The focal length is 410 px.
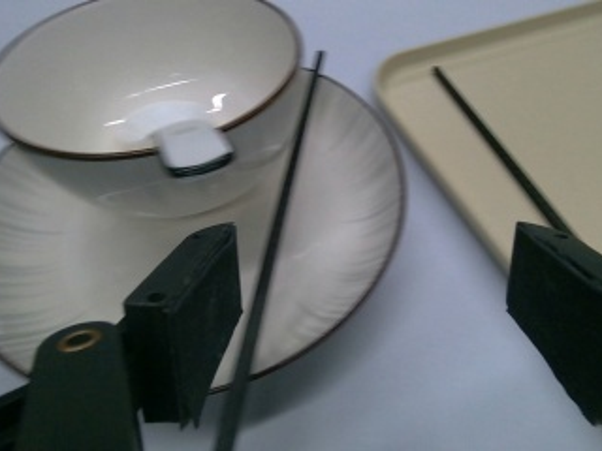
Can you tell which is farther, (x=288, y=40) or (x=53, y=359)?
(x=288, y=40)

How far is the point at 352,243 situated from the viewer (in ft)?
0.584

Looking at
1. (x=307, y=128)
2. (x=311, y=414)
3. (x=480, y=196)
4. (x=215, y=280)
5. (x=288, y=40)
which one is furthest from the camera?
(x=307, y=128)

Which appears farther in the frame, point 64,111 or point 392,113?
point 392,113

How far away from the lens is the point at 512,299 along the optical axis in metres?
0.092

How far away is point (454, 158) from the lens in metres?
0.213

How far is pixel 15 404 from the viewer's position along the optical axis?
64mm

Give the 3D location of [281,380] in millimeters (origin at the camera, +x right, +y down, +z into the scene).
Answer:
(-7, 59, 156)

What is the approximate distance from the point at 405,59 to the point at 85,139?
18.8cm

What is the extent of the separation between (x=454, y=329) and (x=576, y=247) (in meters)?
0.093

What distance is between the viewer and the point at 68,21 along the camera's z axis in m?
0.183

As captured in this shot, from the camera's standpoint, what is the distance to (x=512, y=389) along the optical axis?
14.8 centimetres

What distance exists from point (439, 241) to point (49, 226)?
7.10 inches

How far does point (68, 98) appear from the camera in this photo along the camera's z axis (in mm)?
178

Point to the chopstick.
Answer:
[271,245]

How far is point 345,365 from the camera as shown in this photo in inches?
6.19

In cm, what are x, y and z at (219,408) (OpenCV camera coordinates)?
(-3.0, 6.8, 15.2)

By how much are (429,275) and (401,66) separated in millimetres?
146
